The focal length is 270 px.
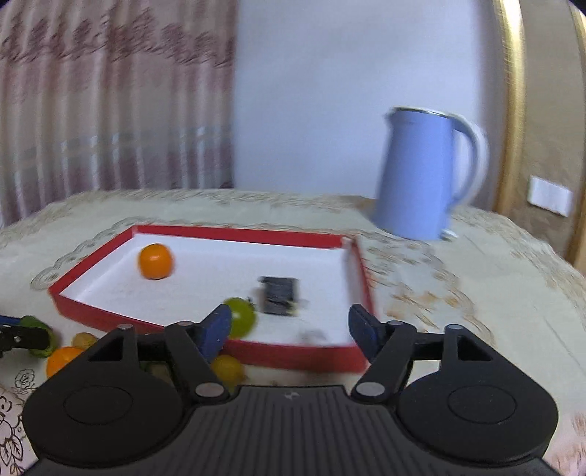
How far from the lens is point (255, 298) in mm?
278

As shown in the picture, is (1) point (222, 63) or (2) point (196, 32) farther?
(1) point (222, 63)

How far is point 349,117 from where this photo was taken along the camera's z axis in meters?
1.013

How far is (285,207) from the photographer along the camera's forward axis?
1.874 feet

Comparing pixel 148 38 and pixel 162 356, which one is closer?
pixel 162 356

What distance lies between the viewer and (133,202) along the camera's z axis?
58.2 cm

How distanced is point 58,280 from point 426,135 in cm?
55.0

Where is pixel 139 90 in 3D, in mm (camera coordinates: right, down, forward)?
(-596, -606, 836)

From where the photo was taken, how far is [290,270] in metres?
0.329

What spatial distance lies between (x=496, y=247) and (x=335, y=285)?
375mm

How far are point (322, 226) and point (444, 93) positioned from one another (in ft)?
2.563

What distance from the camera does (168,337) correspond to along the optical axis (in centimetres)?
8.1

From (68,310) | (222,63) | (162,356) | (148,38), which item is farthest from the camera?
(222,63)

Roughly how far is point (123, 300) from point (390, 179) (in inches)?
17.57

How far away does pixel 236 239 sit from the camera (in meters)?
0.357

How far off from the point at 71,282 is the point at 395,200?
0.497m

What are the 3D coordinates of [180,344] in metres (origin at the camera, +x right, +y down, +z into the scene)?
(-0.034, 0.031, 0.077)

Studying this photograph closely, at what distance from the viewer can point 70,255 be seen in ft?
1.086

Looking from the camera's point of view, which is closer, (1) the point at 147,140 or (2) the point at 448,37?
(2) the point at 448,37

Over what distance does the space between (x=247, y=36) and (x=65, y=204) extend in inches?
44.63

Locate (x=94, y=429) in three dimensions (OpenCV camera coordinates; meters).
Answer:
(-0.040, 0.037, 0.035)

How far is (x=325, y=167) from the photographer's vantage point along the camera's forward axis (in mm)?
1148

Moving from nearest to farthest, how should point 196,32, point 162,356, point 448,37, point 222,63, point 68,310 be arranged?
point 162,356, point 68,310, point 448,37, point 196,32, point 222,63
